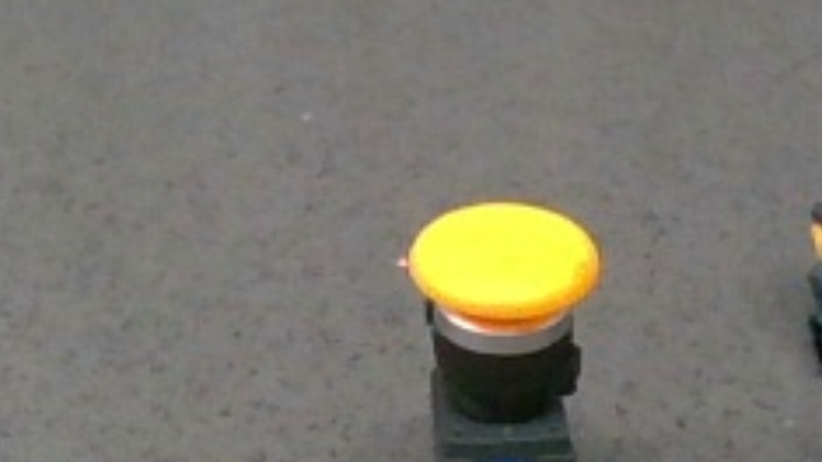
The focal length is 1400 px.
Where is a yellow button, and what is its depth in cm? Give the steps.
Location: (498, 264)
Edges: (407, 266), (599, 266)
Size in pixels = 599 − 407 = 192 px
True size ≈ 3.9 cm
Depth = focal length × true size ÷ size in pixels = 1400 × 3.9 ÷ 192 = 28.4 cm
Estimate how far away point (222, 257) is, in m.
0.425
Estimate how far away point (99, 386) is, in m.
0.367
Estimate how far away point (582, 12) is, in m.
0.609
